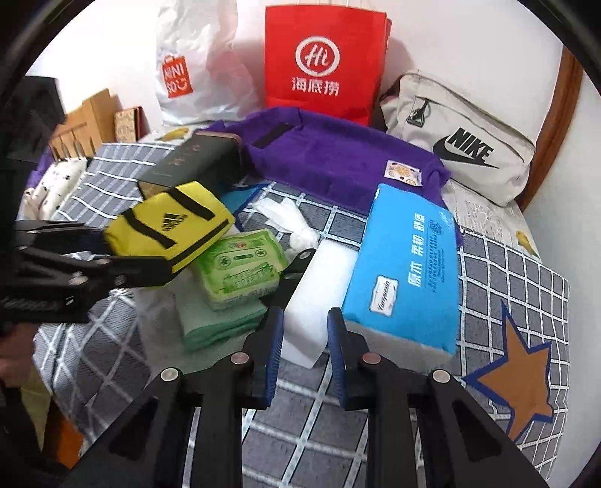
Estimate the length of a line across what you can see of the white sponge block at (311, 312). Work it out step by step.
True size ≈ 9.4 cm
Edge pixels: (292, 362), (338, 243)
Apparent size = sqrt((338 - 292)^2 + (362 - 243)^2) = 128 px
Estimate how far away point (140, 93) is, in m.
0.511
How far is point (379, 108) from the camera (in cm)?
40.0
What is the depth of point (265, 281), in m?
0.179
